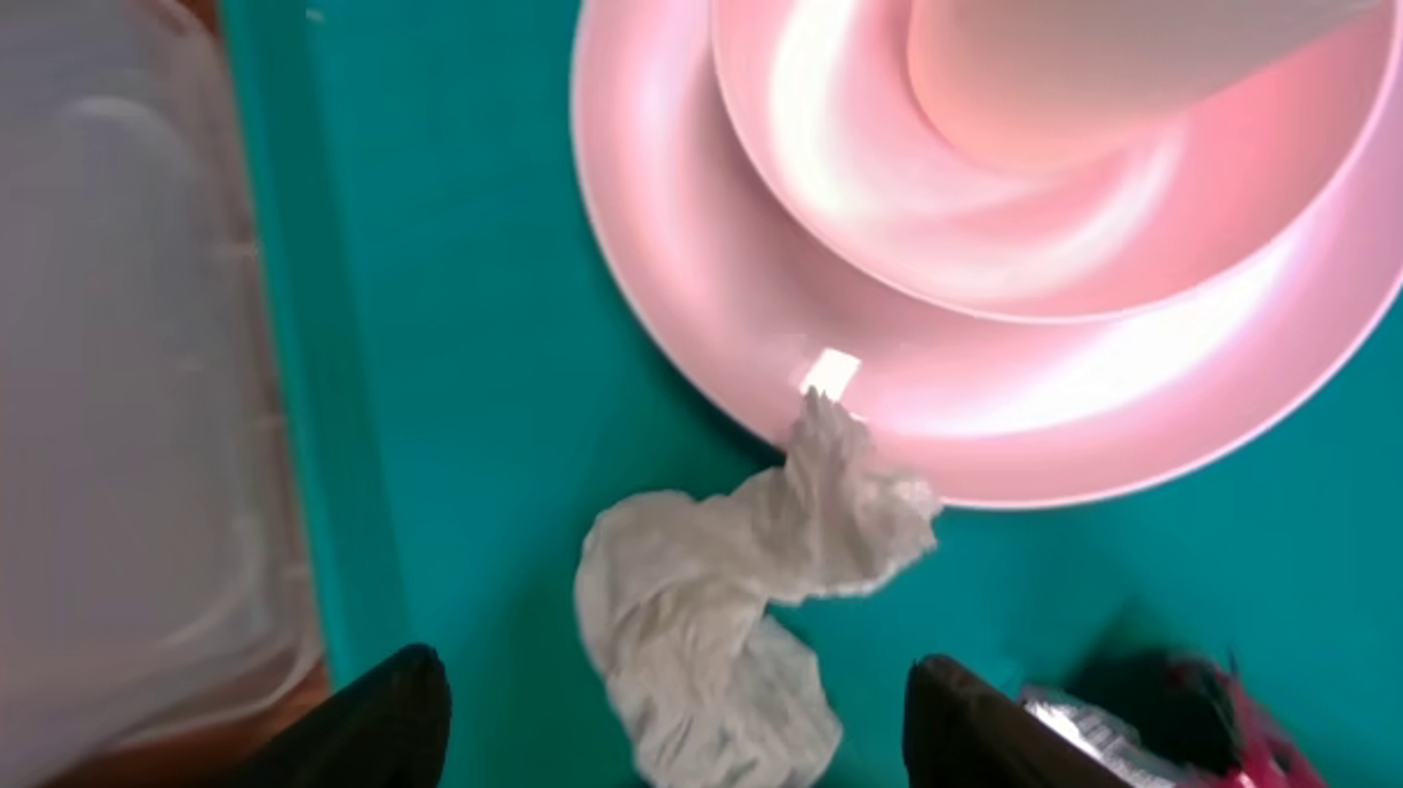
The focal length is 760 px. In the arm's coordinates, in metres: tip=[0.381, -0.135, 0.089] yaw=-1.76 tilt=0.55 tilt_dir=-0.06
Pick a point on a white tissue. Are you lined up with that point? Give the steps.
White tissue: at (819, 529)
Going straight down, the gripper lands at: (698, 606)
Error right in the image ≈ 0.024 m
Error up in the image ≈ 0.017 m
Image right, in the arm's axes = (cos(yaw), sin(yaw)) = (cos(-1.76), sin(-1.76)) = (-0.188, -0.982)
Image up, in the arm's axes = (-sin(yaw), cos(yaw)) = (0.982, -0.188)
Move = error right × image right + error up × image up = 0.024 × (-0.188, -0.982) + 0.017 × (0.982, -0.188) = (0.012, -0.027) m
Goal = tip + move = (0.381, -0.135) + (0.012, -0.027) = (0.393, -0.162) m
Length of the move = √(0.012² + (-0.027)²) = 0.030 m
Lined up (within 0.02 m)? 0.030 ≥ 0.02, so no
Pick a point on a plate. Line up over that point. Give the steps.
Plate: at (1040, 416)
Going straight down, the gripper lands at: (698, 606)
Error right in the image ≈ 0.076 m
Error up in the image ≈ 0.041 m
Image right, in the arm's axes = (cos(yaw), sin(yaw)) = (cos(-1.76), sin(-1.76)) = (-0.188, -0.982)
Image up, in the arm's axes = (-sin(yaw), cos(yaw)) = (0.982, -0.188)
Move = error right × image right + error up × image up = 0.076 × (-0.188, -0.982) + 0.041 × (0.982, -0.188) = (0.026, -0.082) m
Goal = tip + move = (0.381, -0.135) + (0.026, -0.082) = (0.407, -0.217) m
Length of the move = √(0.026² + (-0.082)²) = 0.086 m
Lined up before the move (within 0.02 m)? 0.086 ≥ 0.02, so no
